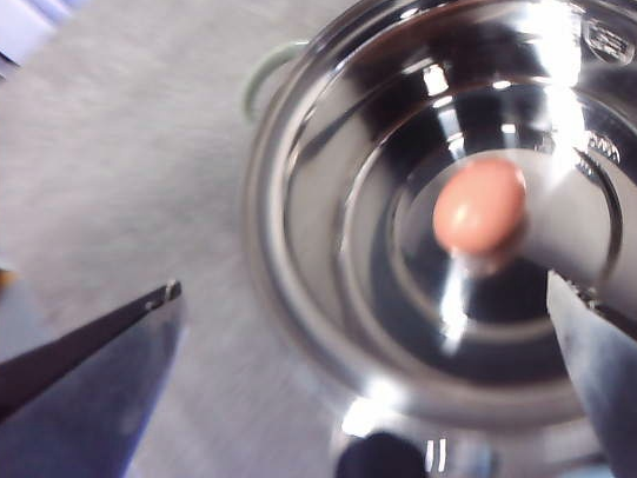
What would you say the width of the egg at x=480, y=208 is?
4.8 centimeters.
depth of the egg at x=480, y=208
27.4 centimeters.
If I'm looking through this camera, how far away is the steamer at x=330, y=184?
30.2 centimeters.
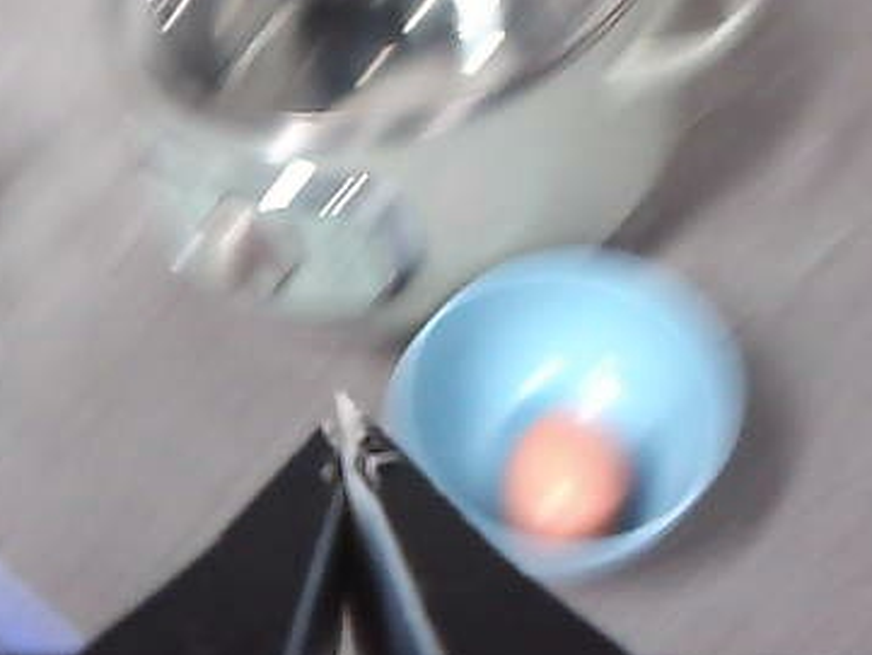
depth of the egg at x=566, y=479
39.3 centimeters.
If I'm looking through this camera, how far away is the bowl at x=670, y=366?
42.0 centimeters.
